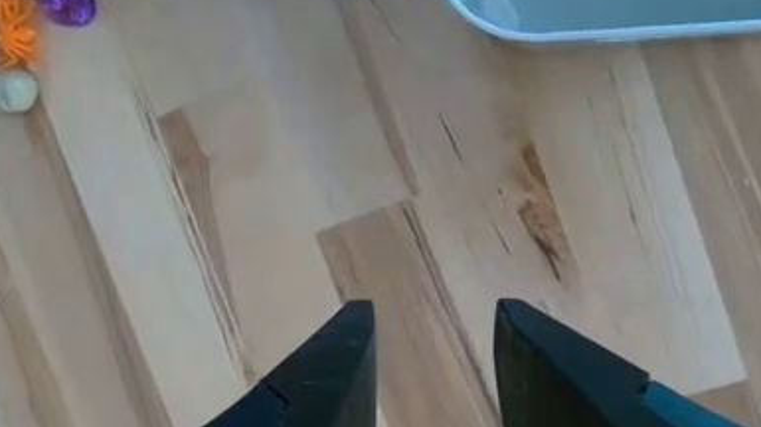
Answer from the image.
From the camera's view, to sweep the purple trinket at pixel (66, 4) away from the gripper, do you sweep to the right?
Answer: no
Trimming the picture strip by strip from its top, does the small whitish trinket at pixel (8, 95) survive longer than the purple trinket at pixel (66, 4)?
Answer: yes
